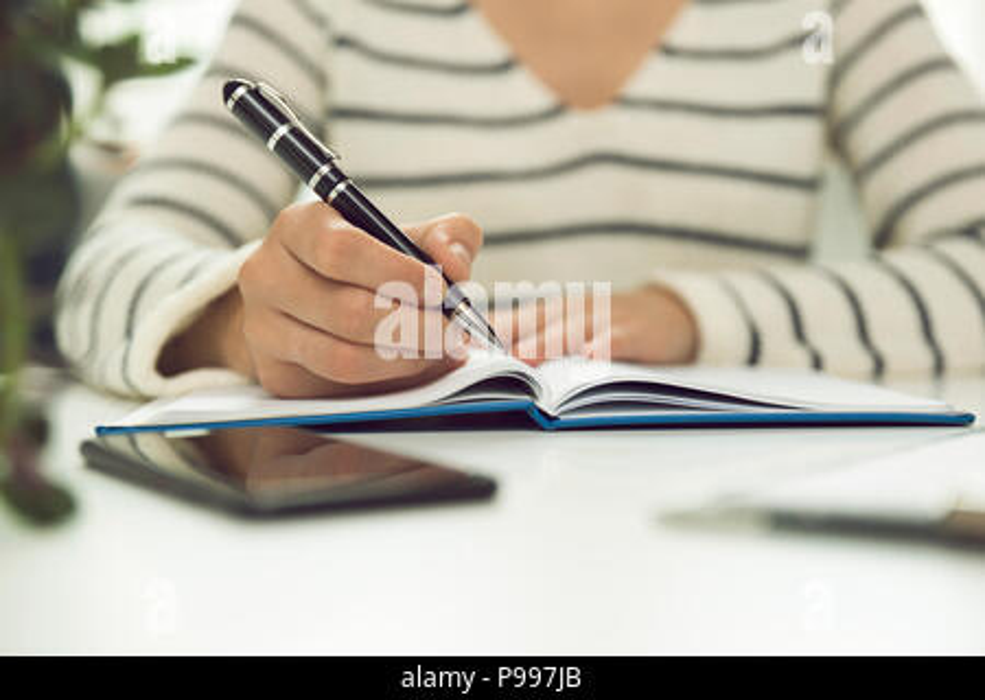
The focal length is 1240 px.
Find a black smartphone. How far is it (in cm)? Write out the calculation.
Pixel: (279, 471)
Edge pixels: (86, 458), (493, 488)
Size in pixels = √((493 - 86)² + (488 - 458)²) = 408 px
Actual size ≈ 12.3 cm
Distance from the camera = focal length · actual size / size in pixels = 1240 · 12.3 / 408 = 37.4 cm
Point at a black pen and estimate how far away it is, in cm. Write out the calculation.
Pixel: (335, 187)
Edge pixels: (228, 82), (504, 348)
Size in pixels = √((504 - 228)² + (348 - 82)²) = 383 px
Actual size ≈ 13.4 cm
Distance from the camera = focal length · actual size / size in pixels = 1240 · 13.4 / 383 = 43.4 cm
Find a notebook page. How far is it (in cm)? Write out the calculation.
Pixel: (322, 407)
Edge pixels: (112, 425), (532, 377)
Size in pixels = √((532 - 112)² + (425 - 377)²) = 423 px
Actual size ≈ 14.8 cm
Distance from the camera = focal length · actual size / size in pixels = 1240 · 14.8 / 423 = 43.4 cm
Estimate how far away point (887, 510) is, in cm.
34.1
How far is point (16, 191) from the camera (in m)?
0.243
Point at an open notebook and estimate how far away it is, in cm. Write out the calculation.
Pixel: (563, 399)
Edge pixels: (103, 432), (970, 418)
Size in pixels = √((970 - 103)² + (432 - 418)²) = 867 px
Actual size ≈ 30.9 cm
Distance from the camera = focal length · actual size / size in pixels = 1240 · 30.9 / 867 = 44.2 cm
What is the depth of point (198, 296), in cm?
49.5
